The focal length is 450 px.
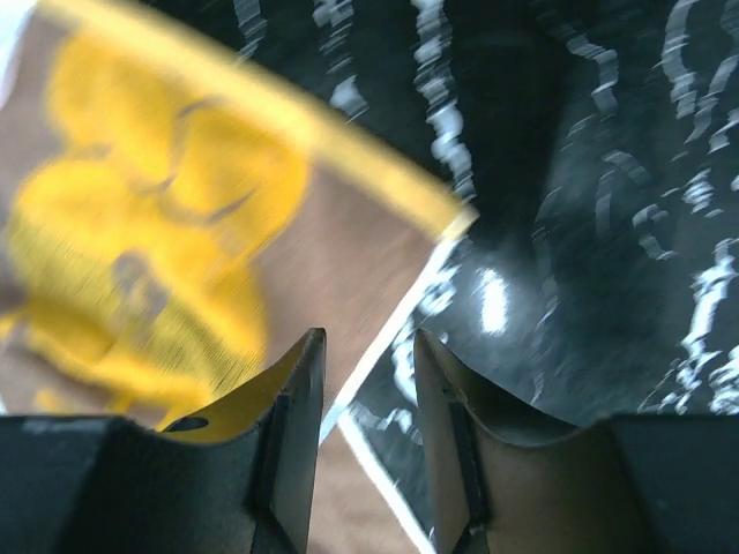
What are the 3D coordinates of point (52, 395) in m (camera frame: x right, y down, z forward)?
(-0.192, 0.067, 0.266)

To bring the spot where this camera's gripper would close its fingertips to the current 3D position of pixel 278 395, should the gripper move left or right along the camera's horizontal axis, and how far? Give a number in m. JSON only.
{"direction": "left", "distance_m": 0.018}

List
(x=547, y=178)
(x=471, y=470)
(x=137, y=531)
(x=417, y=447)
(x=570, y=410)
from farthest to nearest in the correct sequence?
(x=417, y=447)
(x=570, y=410)
(x=547, y=178)
(x=471, y=470)
(x=137, y=531)

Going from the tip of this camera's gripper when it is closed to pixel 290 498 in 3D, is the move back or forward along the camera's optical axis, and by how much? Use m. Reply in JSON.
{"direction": "back", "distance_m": 0.059}

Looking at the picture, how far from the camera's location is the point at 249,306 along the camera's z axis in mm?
218

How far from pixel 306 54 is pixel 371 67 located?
0.085ft

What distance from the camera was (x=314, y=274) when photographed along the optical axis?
0.211 m

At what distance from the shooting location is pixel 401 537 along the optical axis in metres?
0.273

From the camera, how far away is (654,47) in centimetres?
14.8

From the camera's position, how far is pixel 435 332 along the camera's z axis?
0.210 metres

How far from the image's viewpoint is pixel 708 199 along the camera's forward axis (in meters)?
0.162

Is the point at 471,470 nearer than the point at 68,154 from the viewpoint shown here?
Yes

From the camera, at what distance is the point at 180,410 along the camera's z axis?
0.807 ft

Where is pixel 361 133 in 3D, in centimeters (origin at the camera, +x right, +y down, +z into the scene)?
(-0.5, -5.9, 18.0)

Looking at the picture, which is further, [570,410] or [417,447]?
[417,447]

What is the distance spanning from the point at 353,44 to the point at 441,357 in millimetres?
122

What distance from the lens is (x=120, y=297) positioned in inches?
9.42

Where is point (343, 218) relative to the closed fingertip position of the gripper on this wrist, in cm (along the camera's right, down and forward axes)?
(-1.2, -4.7, 4.8)

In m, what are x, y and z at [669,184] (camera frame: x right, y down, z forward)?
(0.108, -0.036, 0.163)

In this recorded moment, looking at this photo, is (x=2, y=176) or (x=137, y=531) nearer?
(x=137, y=531)

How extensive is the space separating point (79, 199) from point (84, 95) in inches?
1.99

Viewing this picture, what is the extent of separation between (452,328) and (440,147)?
8.1 centimetres

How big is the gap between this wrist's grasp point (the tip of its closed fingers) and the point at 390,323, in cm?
6.4

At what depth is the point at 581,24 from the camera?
0.150 m

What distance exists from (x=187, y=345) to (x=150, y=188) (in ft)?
0.262

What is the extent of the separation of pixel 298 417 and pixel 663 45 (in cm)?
16.2

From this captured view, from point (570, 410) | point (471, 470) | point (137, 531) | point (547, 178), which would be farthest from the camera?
point (570, 410)
